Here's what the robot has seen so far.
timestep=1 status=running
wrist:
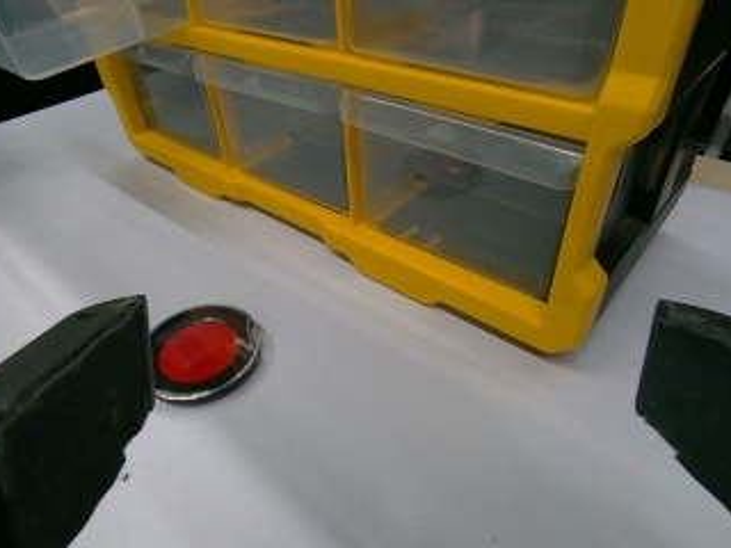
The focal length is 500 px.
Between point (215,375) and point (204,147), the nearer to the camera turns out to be point (215,375).
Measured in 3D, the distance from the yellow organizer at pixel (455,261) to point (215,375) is 5.2 in.
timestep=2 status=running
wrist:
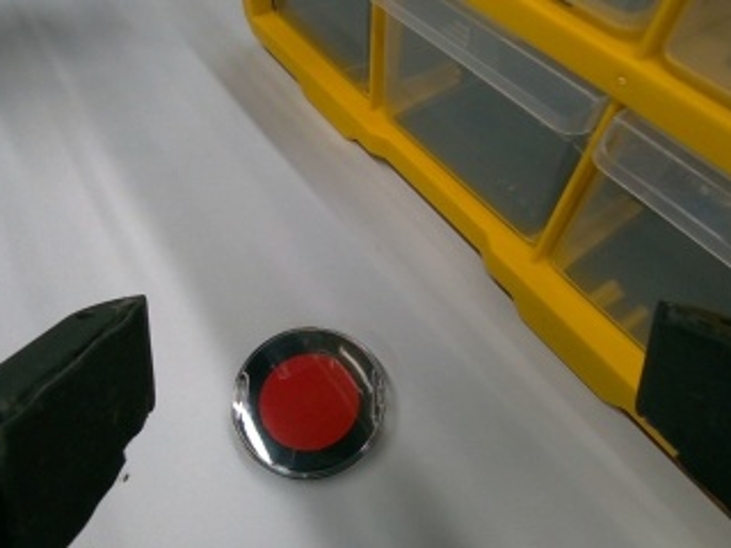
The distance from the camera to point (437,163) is 9.9 in.
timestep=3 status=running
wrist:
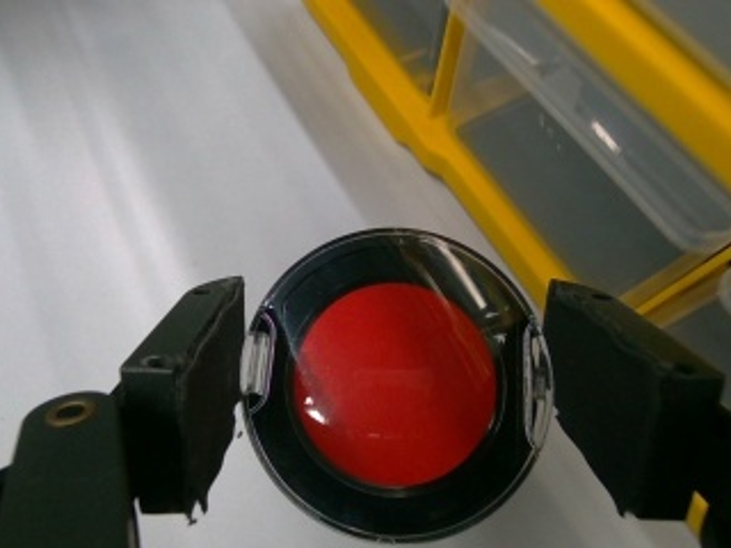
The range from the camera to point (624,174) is 5.5 in.
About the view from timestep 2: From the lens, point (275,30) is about 12.4 in away.
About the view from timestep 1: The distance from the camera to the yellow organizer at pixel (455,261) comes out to 10.3 in.
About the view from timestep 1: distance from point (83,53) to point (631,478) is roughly 12.8 in
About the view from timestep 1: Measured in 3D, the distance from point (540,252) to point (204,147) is 10.5 in.
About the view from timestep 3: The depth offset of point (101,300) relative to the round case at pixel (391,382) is 5.3 in.
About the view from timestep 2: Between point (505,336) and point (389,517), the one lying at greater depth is point (505,336).
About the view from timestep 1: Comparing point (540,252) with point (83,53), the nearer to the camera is point (540,252).
